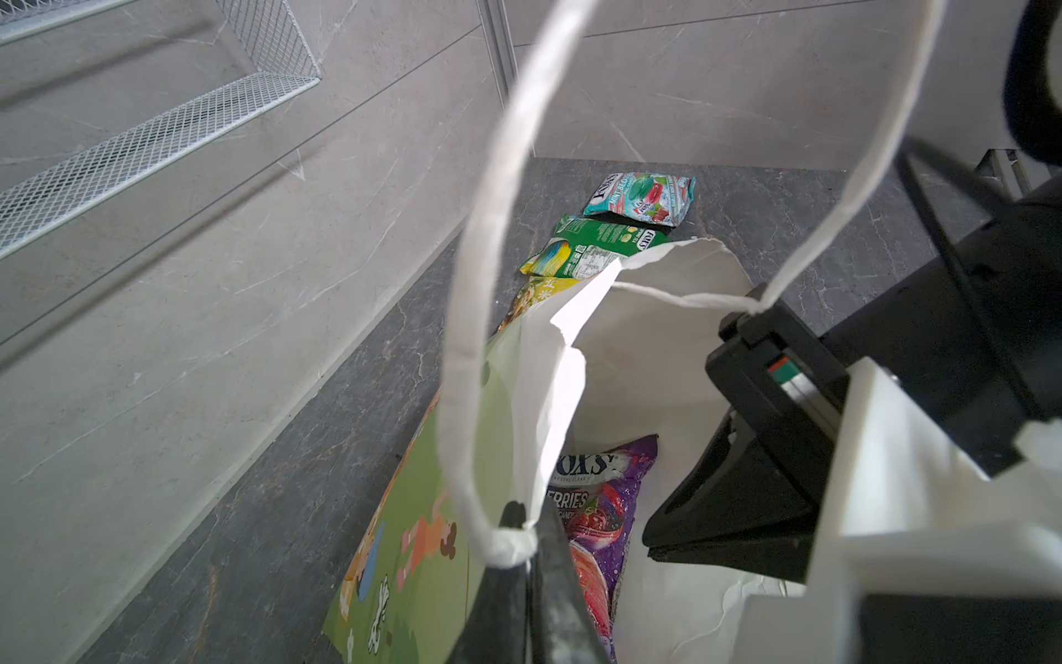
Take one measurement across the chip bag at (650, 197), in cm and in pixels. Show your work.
Actual size ≈ 13.9 cm
Edges: (597, 189), (690, 204)
Size in the image = √((690 - 597)² + (204 - 189)²) = 94 px
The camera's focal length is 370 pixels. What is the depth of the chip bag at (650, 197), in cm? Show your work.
Depth = focal length · actual size / size in the image = 370 · 13.9 / 94 = 54.7 cm
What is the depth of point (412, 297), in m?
0.577
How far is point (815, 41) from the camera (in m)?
0.509
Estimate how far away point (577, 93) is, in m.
0.711
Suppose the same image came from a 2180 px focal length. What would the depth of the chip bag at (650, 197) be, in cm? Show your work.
Depth = focal length · actual size / size in the image = 2180 · 13.9 / 94 = 322.4 cm
